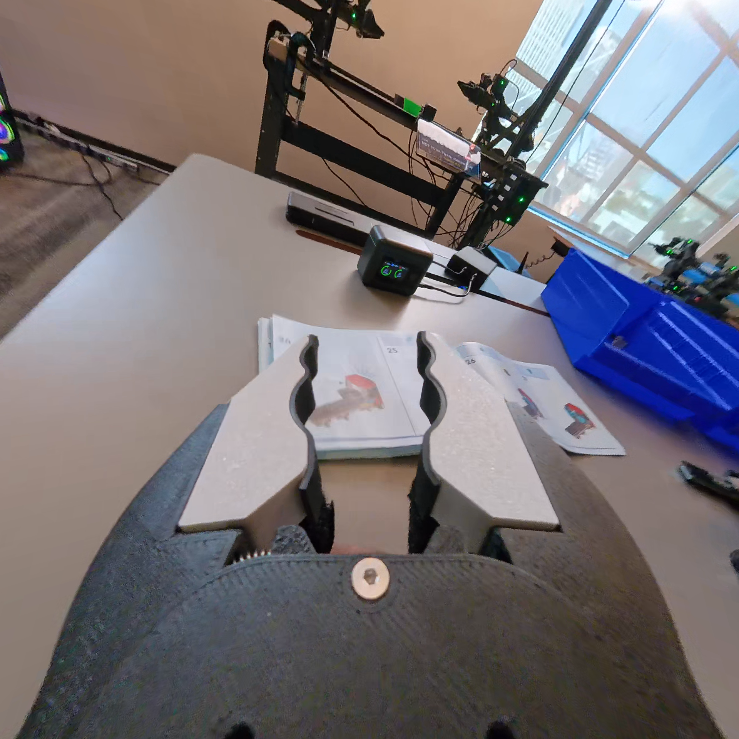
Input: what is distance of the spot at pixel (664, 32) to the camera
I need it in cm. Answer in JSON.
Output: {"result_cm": 210.6}
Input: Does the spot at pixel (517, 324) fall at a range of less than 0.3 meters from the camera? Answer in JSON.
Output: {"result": false}
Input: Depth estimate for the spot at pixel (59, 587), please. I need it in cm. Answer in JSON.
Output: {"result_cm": 11.4}
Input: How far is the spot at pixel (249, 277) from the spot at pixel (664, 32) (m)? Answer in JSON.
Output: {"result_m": 3.553}
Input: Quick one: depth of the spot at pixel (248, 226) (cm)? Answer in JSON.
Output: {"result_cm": 36.5}
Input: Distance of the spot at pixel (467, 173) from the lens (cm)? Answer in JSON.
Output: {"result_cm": 128.0}
